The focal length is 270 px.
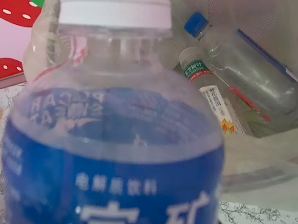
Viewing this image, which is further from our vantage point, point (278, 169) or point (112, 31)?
point (278, 169)

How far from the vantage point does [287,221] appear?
0.40 m

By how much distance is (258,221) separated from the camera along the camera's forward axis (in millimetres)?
407

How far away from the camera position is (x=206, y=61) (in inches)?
16.11

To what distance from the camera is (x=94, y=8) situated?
0.06 metres

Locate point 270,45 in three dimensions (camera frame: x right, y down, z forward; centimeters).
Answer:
(16.1, -8.6, 38.2)

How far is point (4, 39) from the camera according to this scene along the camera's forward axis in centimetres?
54.2

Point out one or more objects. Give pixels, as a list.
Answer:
- blue-labelled plastic bottle (112, 155)

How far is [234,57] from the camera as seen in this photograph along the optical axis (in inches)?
15.26

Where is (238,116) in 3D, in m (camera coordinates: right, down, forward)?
(0.118, 0.002, 0.398)

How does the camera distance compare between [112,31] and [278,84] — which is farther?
[278,84]

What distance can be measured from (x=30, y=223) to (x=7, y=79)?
0.69 metres

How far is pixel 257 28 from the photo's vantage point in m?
0.37

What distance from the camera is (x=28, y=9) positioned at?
47.1 centimetres

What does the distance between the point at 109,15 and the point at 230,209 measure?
15.88 inches

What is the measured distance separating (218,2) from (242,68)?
3.51 inches

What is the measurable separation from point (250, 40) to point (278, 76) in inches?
2.22

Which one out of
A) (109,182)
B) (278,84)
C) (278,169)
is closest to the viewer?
(109,182)
